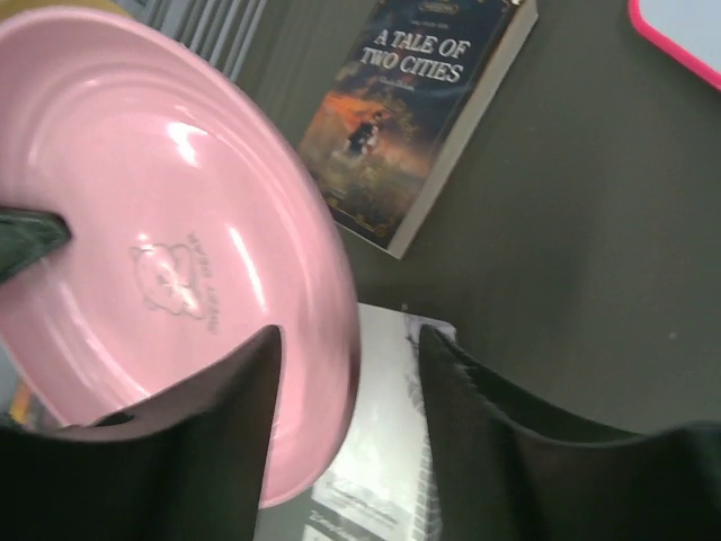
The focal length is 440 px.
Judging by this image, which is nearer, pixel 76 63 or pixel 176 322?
pixel 76 63

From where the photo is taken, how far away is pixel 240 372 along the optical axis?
0.325 feet

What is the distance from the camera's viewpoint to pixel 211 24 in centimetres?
56.2

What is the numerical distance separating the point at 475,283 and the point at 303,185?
21.5 cm

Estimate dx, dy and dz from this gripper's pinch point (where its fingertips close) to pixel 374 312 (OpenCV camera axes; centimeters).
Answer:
(1.4, 0.8, 17.9)

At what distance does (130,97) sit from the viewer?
155mm

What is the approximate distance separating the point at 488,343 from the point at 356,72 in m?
0.256

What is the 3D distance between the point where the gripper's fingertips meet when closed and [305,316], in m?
0.016

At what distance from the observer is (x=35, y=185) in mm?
192

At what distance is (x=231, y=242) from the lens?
161mm

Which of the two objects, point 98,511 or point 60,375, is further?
point 60,375

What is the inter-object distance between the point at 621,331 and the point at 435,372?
19.4 centimetres

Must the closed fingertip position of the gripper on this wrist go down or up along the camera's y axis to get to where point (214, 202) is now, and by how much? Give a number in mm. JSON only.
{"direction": "up", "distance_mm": 46}

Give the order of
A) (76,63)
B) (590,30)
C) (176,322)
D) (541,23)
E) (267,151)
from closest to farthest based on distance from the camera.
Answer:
(267,151) < (76,63) < (176,322) < (590,30) < (541,23)

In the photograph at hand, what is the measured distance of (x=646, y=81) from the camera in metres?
0.275

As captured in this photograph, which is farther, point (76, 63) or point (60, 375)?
point (60, 375)

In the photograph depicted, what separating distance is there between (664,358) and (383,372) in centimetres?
17.0

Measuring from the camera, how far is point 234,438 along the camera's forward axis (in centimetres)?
8.7

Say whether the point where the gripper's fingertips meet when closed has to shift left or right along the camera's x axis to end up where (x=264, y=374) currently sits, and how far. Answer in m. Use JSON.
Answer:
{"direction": "left", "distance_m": 0.021}

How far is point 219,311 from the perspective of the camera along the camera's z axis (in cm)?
17.7

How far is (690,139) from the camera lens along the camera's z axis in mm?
256

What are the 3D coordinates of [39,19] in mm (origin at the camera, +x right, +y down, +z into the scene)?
(-97, -77, 133)

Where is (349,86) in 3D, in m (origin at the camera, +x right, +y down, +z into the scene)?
(-0.009, -0.165, 0.386)

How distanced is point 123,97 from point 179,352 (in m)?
0.106

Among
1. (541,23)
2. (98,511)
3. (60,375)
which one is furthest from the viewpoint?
(541,23)

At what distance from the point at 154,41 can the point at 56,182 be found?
0.344ft

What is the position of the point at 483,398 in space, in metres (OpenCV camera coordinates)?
(0.024, 0.024, 0.086)
